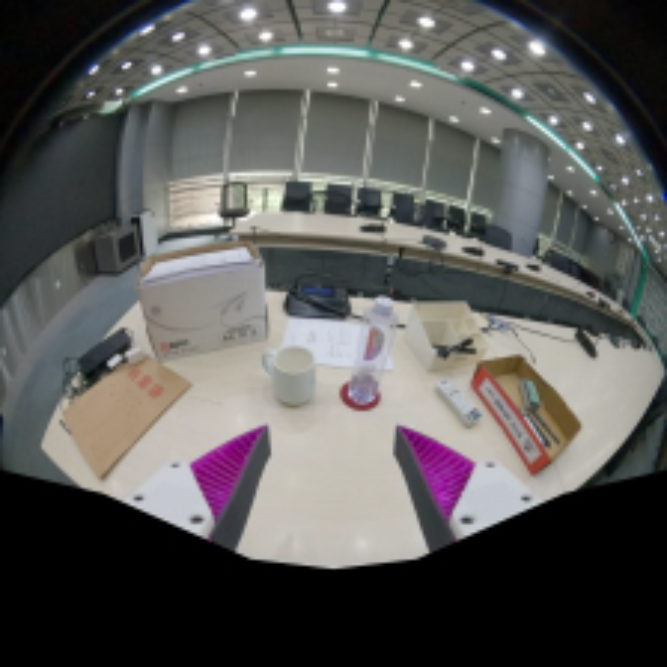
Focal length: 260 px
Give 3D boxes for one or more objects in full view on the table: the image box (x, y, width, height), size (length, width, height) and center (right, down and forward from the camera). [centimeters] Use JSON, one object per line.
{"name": "white mug", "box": [262, 345, 54, 60], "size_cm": [9.9, 9.2, 10.0], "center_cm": [-9.0, 9.1, 52.3]}

